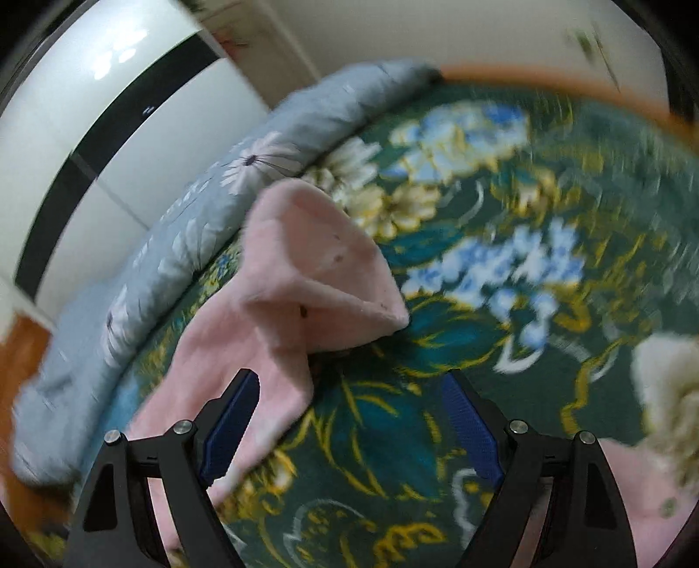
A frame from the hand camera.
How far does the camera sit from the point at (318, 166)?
38.5 cm or so.

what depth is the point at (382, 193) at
The depth is 26.3 cm.

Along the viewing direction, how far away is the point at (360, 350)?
17.8 cm.

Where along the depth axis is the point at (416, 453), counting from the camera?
12.5 cm or so.

